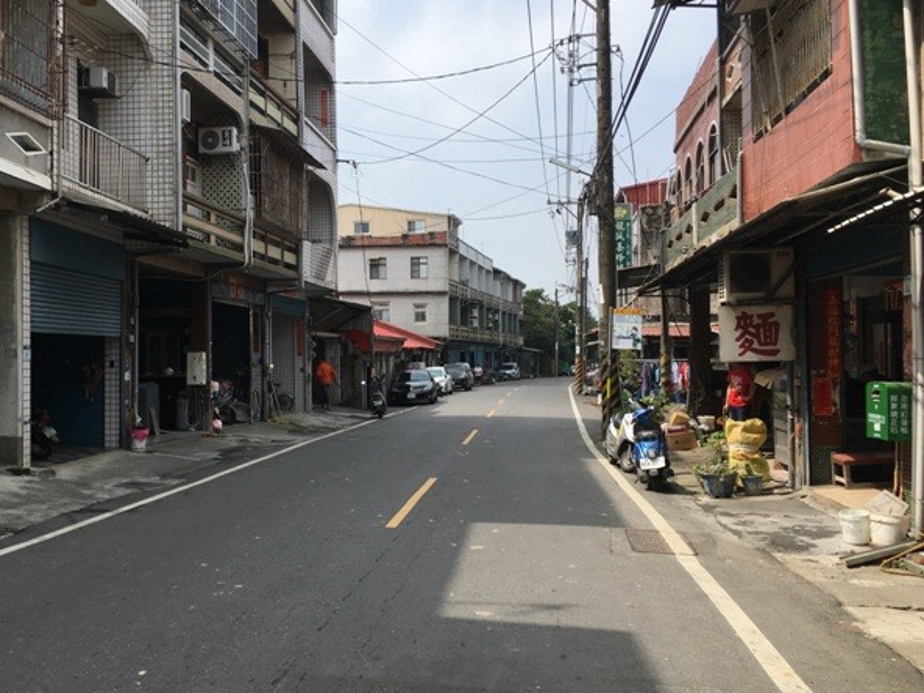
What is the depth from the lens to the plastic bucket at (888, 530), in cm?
782.4
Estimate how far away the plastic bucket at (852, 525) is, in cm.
803.1
